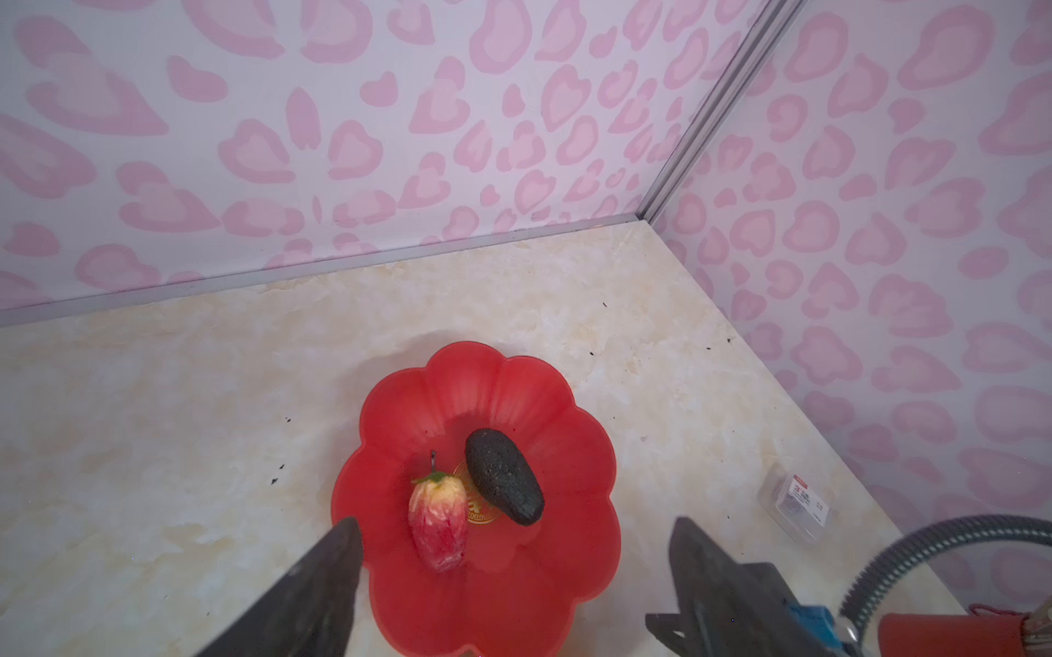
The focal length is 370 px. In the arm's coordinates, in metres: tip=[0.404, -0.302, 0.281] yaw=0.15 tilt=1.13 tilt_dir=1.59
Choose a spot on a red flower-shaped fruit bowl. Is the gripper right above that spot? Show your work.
Red flower-shaped fruit bowl: pixel (495, 607)
Going straight down, the gripper lands at: (419, 596)
Offset right in the image ≈ 0.061 m
Offset up in the image ≈ -0.006 m
Image right, in the arm's axes = (cos(yaw), sin(yaw)) = (cos(0.15), sin(0.15)) = (0.989, 0.149)
Image up, in the arm's axes = (-sin(yaw), cos(yaw)) = (-0.149, 0.989)
Move = offset right * image right + offset up * image up = 0.061 * (0.989, 0.149) + (-0.006) * (-0.149, 0.989) = (0.061, 0.003) m
Goal = tip + move = (0.404, -0.302) + (0.061, 0.003) = (0.465, -0.299) m
Length of the move = sqrt(0.061^2 + 0.003^2) = 0.061 m
Lined up (within 0.02 m)? 0.061 >= 0.02, so no
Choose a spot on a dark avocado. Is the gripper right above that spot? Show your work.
Dark avocado: pixel (502, 475)
Going straight down, the gripper lands at: (419, 596)
Offset right in the image ≈ 0.057 m
Offset up in the image ≈ 0.083 m
Image right, in the arm's axes = (cos(yaw), sin(yaw)) = (cos(0.15), sin(0.15)) = (0.989, 0.149)
Image up, in the arm's axes = (-sin(yaw), cos(yaw)) = (-0.149, 0.989)
Move = offset right * image right + offset up * image up = 0.057 * (0.989, 0.149) + 0.083 * (-0.149, 0.989) = (0.044, 0.091) m
Goal = tip + move = (0.404, -0.302) + (0.044, 0.091) = (0.448, -0.211) m
Length of the move = sqrt(0.044^2 + 0.091^2) = 0.101 m
Lined up (within 0.02 m)? 0.101 >= 0.02, so no
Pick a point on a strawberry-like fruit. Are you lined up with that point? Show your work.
Strawberry-like fruit: pixel (440, 496)
Going straight down, the gripper lands at: (419, 596)
Offset right in the image ≈ 0.005 m
Offset up in the image ≈ 0.064 m
Image right, in the arm's axes = (cos(yaw), sin(yaw)) = (cos(0.15), sin(0.15)) = (0.989, 0.149)
Image up, in the arm's axes = (-sin(yaw), cos(yaw)) = (-0.149, 0.989)
Move = offset right * image right + offset up * image up = 0.005 * (0.989, 0.149) + 0.064 * (-0.149, 0.989) = (-0.005, 0.064) m
Goal = tip + move = (0.404, -0.302) + (-0.005, 0.064) = (0.399, -0.238) m
Length of the move = sqrt((-0.005)^2 + 0.064^2) = 0.064 m
Lined up (within 0.02 m)? 0.064 >= 0.02, so no
